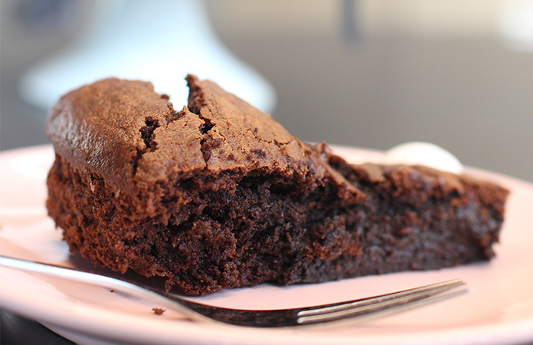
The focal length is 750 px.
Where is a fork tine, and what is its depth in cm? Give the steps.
Position in the image: (381, 303)
Opposite edges: (297, 320), (467, 290)
Size in pixels = sqrt((467 - 297)^2 + (320 - 290)^2) = 173 px
Physical size: about 3.9 cm
Distance from the camera = focal length * physical size / size in pixels = 750 * 3.9 / 173 = 16.9 cm
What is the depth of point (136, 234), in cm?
17.0
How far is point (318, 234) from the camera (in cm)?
19.3
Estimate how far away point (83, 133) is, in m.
0.179
